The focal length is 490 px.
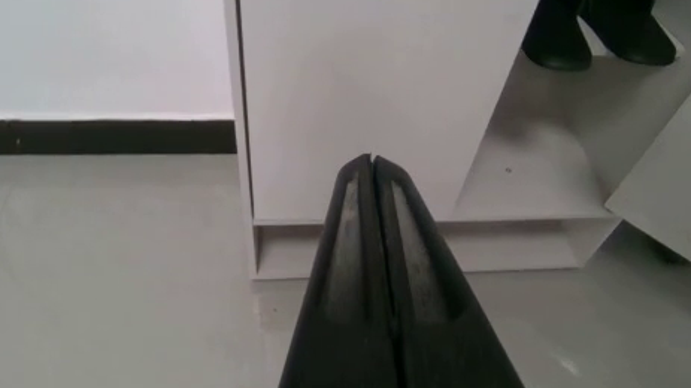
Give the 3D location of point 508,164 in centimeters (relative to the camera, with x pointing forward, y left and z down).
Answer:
(63.3, -20.9, -3.7)

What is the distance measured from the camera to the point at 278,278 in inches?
24.17

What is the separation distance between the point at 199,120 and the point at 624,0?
1.790 ft

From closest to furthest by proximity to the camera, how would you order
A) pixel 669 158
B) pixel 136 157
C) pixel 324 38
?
pixel 324 38
pixel 669 158
pixel 136 157

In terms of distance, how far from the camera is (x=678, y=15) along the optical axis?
486 mm

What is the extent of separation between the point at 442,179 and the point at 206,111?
0.365 meters

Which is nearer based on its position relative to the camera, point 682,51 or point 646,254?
point 682,51

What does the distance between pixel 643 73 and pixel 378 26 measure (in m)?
0.344

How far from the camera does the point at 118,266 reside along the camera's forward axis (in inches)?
23.85

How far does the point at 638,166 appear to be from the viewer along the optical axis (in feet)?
1.790

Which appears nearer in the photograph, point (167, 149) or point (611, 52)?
point (611, 52)

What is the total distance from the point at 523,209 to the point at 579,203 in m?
0.076

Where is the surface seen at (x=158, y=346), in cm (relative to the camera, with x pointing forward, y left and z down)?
(55.2, 21.5, 17.6)

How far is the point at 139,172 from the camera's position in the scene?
0.698m

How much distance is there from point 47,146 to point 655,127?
78.1 cm

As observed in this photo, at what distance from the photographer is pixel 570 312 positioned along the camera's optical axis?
0.646 m

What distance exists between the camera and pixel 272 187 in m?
0.490

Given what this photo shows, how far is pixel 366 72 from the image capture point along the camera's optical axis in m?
0.399

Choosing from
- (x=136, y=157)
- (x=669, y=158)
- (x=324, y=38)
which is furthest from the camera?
(x=136, y=157)

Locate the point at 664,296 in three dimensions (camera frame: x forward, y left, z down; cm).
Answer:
(68.2, -44.2, 14.2)

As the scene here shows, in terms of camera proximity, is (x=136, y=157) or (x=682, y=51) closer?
(x=682, y=51)

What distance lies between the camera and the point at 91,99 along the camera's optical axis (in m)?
0.657

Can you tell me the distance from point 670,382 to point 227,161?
65.3 centimetres
